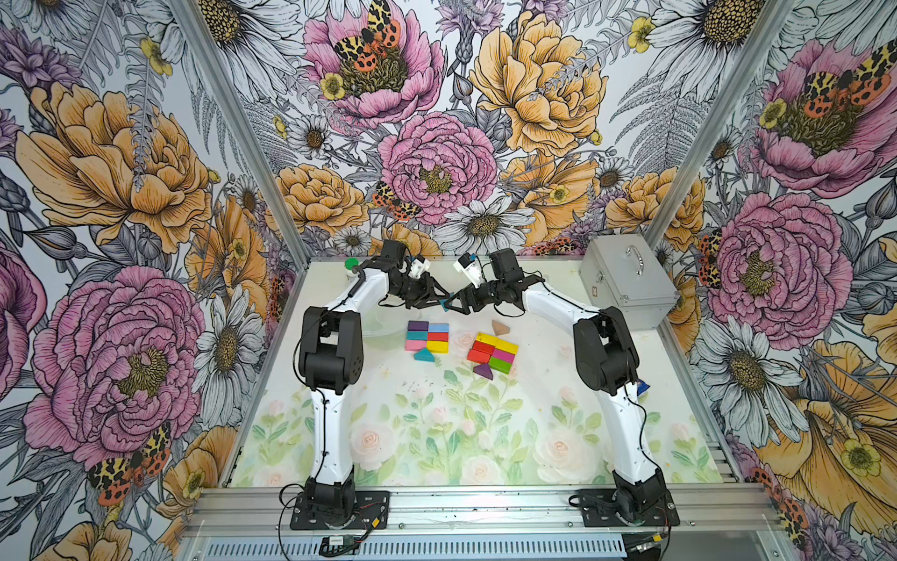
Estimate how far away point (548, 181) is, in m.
1.052
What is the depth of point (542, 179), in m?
1.048
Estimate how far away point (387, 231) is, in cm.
119.4
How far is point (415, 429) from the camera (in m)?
0.863
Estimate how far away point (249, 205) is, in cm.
96.6
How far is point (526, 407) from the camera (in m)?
0.906
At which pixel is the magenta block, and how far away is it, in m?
(497, 353), 0.990 m
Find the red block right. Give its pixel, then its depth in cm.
(487, 348), 99.8 cm
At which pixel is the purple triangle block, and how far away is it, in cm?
(484, 369), 94.5 cm
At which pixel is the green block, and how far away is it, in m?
(502, 366), 0.976 m
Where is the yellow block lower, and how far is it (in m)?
(437, 347), 0.999 m
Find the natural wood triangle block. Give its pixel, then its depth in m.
(500, 328), 1.040 m
